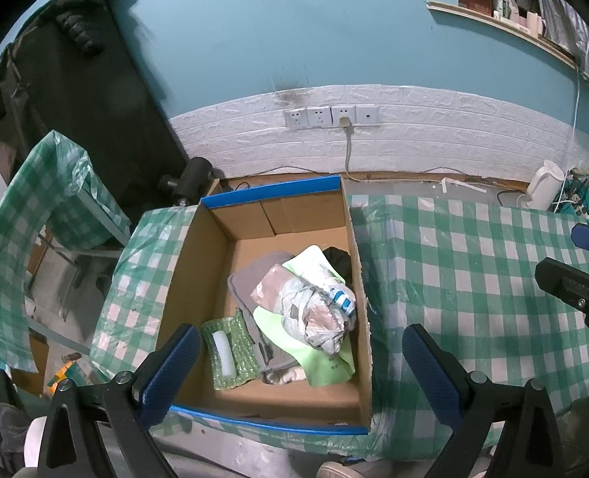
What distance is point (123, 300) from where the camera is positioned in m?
0.416

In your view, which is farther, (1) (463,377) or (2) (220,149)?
(2) (220,149)

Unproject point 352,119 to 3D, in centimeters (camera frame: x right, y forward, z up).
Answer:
(20.3, 79.1, 43.1)

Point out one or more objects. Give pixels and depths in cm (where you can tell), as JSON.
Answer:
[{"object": "blue-sided cardboard box", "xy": [190, 264], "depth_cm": 32.6}, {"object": "black cabinet", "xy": [89, 104]}, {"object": "light green bag", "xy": [322, 364], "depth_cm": 22.5}, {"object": "green bubble-wrap pack", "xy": [244, 352], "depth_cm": 30.0}, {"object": "grey cloth", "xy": [249, 280], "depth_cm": 36.5}, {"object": "crumpled silvery plastic bag", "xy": [317, 304], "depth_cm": 21.7}]

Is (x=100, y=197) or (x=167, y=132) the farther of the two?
(x=167, y=132)

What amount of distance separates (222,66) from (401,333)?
911 millimetres

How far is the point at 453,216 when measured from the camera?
1.191 ft

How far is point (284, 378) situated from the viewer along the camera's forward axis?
0.267 meters

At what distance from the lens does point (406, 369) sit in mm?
243

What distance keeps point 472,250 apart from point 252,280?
0.366 meters

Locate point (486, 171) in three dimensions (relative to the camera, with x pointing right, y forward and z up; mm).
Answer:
(833, 799, 313)

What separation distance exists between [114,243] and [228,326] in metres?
0.620

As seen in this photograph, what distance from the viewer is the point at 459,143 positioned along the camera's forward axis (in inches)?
29.26

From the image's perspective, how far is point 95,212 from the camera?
483 millimetres

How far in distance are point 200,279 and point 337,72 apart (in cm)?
73.2

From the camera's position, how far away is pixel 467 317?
0.903ft

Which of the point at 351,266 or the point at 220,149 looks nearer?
the point at 351,266

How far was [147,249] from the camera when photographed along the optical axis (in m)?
0.481
